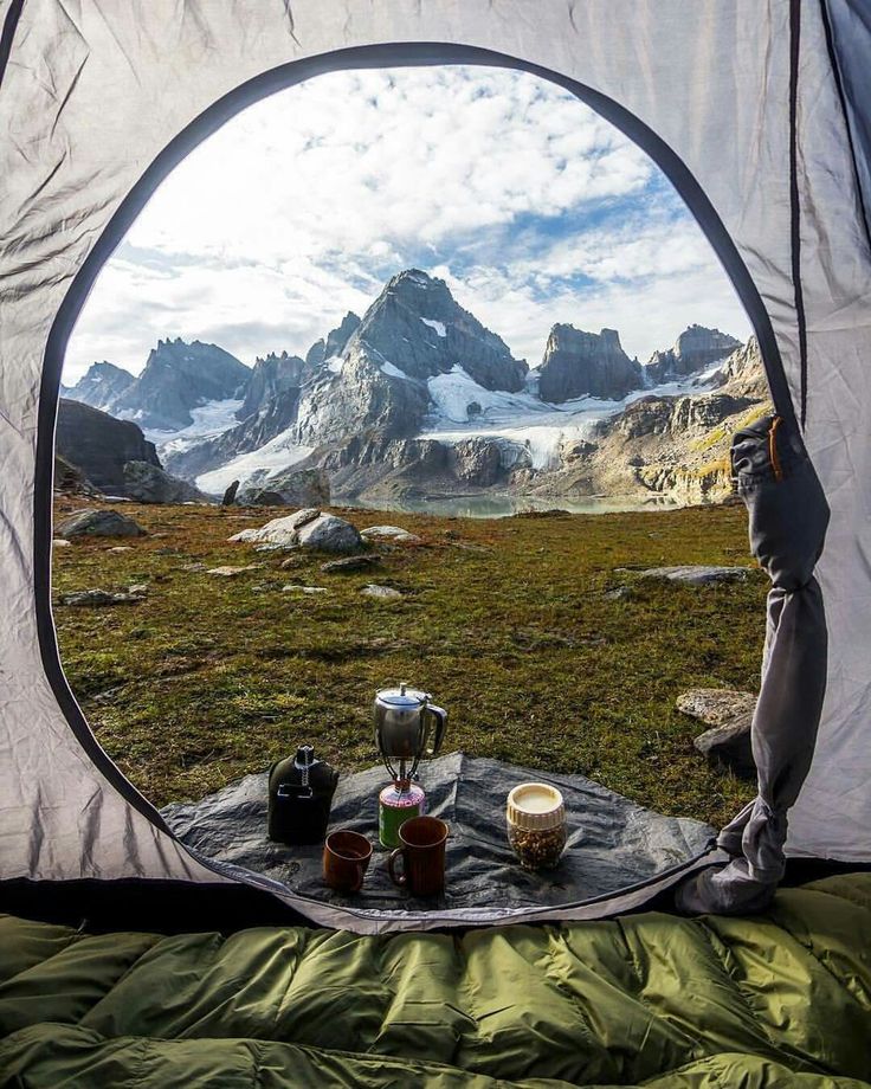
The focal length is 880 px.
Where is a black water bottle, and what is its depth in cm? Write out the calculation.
Position in the image: (301, 798)
Edges: (294, 843), (308, 745)
Size in the image = √((308 - 294)² + (843 - 745)²) = 99 px
Real size ≈ 21.9 cm
Distance = focal length × real size / size in the image = 880 × 21.9 / 99 = 194.7 cm
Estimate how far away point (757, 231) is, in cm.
167.6
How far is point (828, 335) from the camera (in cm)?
168.6
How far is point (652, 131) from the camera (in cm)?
166.8
